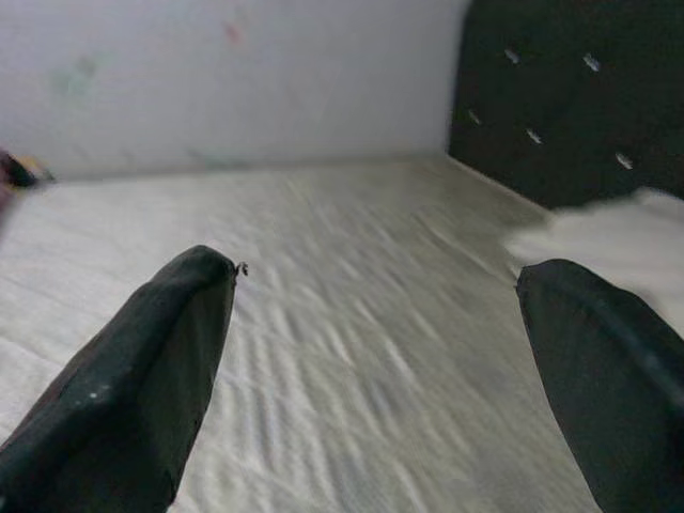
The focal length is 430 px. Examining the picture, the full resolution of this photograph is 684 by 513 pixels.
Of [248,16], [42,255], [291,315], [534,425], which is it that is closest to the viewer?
[534,425]

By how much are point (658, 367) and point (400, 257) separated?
829 millimetres

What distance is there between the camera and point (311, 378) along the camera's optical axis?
58.3 centimetres

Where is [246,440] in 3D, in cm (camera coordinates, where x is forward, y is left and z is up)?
(49.7, 11.0, -21.5)

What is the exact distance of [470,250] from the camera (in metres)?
0.918

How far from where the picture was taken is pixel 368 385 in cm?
57.5

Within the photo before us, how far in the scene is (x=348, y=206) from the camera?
111.8cm

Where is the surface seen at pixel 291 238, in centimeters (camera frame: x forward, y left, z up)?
(94.5, 11.1, 3.2)

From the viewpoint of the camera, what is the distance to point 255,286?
777mm

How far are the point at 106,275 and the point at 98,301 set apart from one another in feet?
0.297

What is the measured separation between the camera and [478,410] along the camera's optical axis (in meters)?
0.542

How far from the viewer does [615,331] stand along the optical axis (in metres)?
0.070

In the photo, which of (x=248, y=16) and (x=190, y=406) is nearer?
(x=190, y=406)

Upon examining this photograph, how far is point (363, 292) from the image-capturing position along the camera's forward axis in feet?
2.529

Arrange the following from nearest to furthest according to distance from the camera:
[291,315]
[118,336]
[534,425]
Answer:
1. [118,336]
2. [534,425]
3. [291,315]

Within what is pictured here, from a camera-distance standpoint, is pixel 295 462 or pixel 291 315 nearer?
pixel 295 462

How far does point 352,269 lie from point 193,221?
16.58 inches

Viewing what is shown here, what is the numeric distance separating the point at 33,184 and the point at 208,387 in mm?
1390

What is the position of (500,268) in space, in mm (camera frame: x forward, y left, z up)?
(855, -313, -30)

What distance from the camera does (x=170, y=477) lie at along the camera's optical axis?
0.230 feet

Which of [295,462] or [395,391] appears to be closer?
[295,462]

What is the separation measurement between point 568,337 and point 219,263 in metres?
0.070

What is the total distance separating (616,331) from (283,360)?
1.886ft
